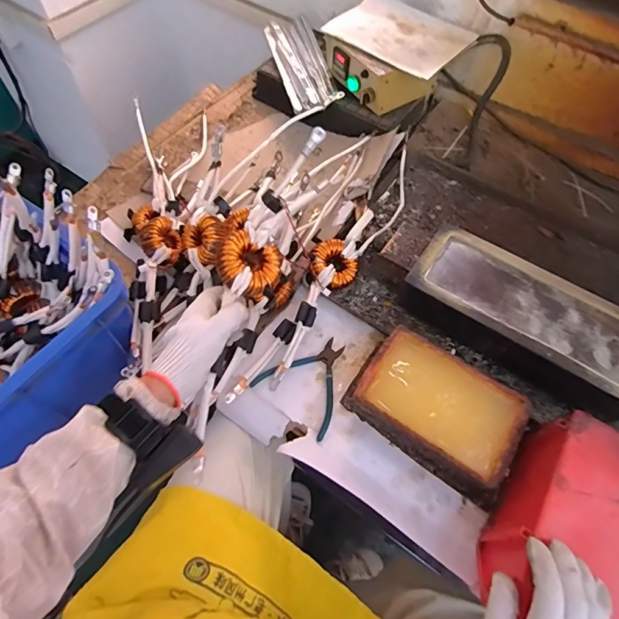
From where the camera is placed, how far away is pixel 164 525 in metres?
0.532

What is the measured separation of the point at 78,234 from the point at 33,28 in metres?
1.040

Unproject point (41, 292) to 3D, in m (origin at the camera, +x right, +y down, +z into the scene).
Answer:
(-0.440, -0.028, 0.692)

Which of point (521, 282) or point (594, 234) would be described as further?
point (594, 234)

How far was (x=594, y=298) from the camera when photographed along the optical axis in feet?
2.036

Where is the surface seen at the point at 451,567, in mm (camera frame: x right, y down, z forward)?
(167, 303, 496)

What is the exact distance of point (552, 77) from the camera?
33.54 inches

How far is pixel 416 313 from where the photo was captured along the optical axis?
683mm

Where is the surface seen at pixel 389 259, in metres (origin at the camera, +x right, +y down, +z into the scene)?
(0.124, -0.077, 0.654)

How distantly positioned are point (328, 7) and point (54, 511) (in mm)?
1129

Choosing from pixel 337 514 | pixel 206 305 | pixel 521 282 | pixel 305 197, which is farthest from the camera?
pixel 337 514

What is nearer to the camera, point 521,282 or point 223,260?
point 223,260

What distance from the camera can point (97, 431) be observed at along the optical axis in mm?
383

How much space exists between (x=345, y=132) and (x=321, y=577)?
2.688ft

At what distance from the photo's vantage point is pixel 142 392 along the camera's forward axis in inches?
16.16

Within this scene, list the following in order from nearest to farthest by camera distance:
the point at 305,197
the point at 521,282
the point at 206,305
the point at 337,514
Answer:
the point at 206,305 → the point at 305,197 → the point at 521,282 → the point at 337,514

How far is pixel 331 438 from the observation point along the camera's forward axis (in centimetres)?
57.7

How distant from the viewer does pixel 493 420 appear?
0.530 metres

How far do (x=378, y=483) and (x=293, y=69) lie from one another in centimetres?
83.1

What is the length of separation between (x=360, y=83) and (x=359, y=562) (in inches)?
39.85

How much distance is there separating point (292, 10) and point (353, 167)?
1.715 ft

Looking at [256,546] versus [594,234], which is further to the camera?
[594,234]

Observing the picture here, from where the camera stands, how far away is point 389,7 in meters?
0.899
